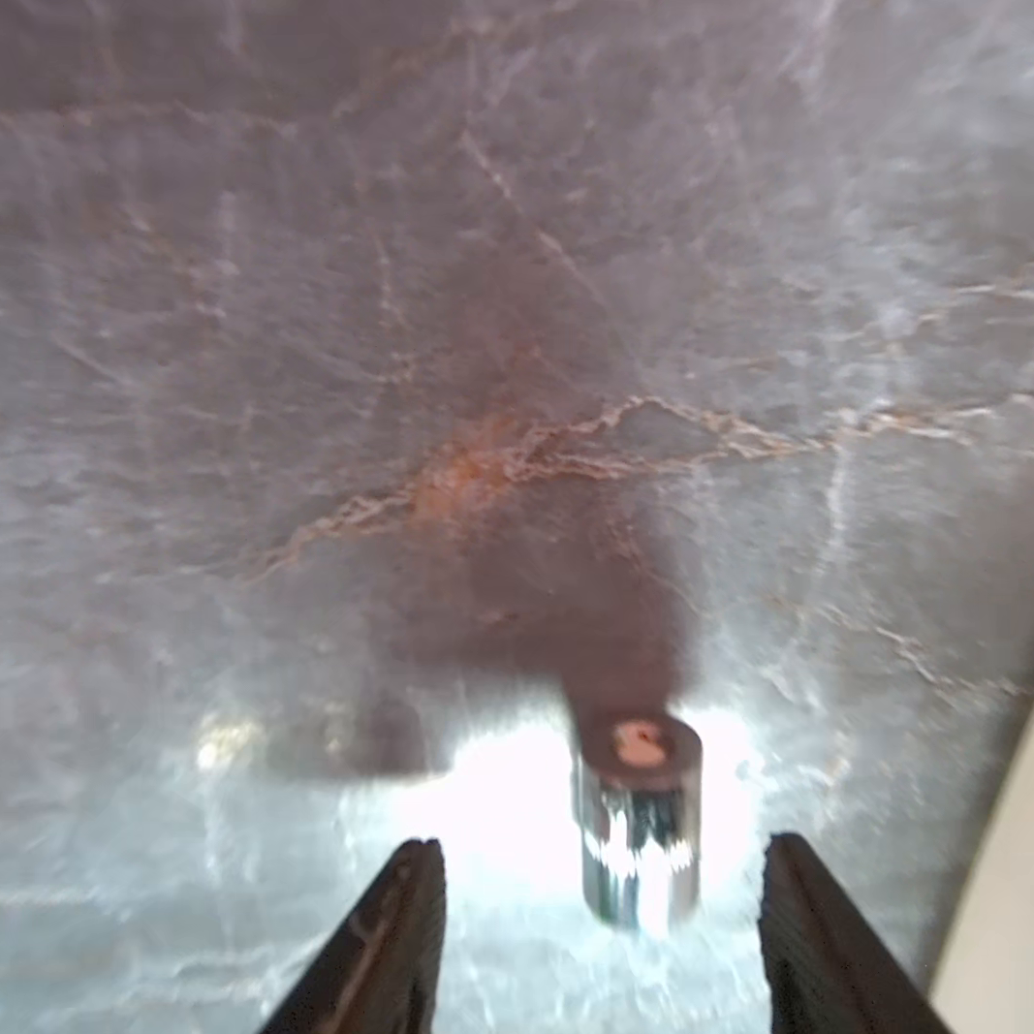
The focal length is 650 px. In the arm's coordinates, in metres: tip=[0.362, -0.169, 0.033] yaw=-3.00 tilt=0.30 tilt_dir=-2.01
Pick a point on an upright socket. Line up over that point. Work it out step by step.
Upright socket: at (638, 818)
Spot straight below the gripper: (597, 854)
Offset right in the image ≈ 0.006 m
Offset up in the image ≈ 0.006 m
Image right, in the arm's axes = (cos(yaw), sin(yaw)) = (cos(-3.00), sin(-3.00)) = (-0.990, -0.141)
Image up, in the arm's axes = (-sin(yaw), cos(yaw)) = (0.141, -0.990)
Move = offset right × image right + offset up × image up = 0.006 × (-0.990, -0.141) + 0.006 × (0.141, -0.990) = (-0.005, -0.007) m
Goal = tip + move = (0.362, -0.169) + (-0.005, -0.007) = (0.357, -0.176) m
Length of the move = √((-0.005)² + (-0.007)²) = 0.009 m
Lined up before the move (within 0.02 m)? 0.009 < 0.02, so yes
